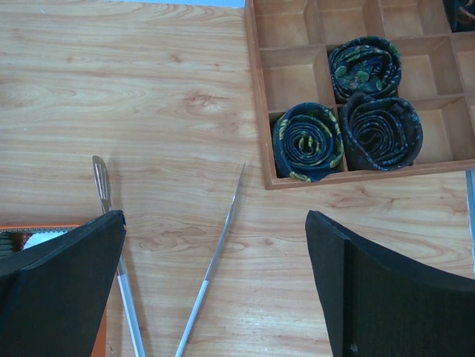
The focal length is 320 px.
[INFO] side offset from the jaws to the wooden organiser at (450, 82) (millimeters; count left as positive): -297
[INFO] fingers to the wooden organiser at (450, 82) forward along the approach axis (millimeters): 280
